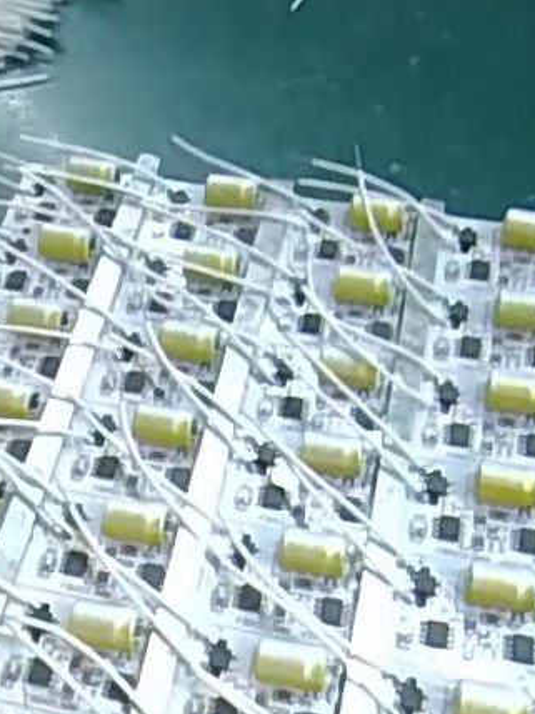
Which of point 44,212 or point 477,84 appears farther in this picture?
point 477,84

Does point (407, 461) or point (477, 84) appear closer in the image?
point (407, 461)

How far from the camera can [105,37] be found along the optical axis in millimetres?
296

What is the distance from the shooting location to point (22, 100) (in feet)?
0.911

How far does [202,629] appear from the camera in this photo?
186 millimetres

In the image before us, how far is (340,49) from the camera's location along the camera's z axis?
0.287 metres

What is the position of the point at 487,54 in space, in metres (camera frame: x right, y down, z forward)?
(0.059, -0.082, 0.288)

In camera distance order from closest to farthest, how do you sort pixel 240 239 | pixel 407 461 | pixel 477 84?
pixel 407 461, pixel 240 239, pixel 477 84

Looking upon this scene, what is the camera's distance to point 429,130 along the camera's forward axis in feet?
0.893

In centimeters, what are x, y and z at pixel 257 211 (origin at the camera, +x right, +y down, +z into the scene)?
(-0.3, -3.5, 24.5)

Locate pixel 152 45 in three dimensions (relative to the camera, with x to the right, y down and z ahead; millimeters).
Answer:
(-33, -88, 292)

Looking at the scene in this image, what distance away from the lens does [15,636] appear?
184 millimetres

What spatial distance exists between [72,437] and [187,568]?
0.039 meters

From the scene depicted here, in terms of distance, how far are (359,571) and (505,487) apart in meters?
0.033

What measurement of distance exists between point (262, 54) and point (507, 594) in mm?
171

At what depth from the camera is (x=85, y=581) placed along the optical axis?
7.56 inches

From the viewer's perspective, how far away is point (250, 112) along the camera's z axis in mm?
273

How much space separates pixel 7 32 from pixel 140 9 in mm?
40

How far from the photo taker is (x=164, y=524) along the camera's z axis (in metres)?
0.193

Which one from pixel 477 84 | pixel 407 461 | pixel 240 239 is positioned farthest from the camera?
pixel 477 84

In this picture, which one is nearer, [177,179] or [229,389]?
[229,389]

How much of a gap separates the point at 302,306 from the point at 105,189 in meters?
0.059
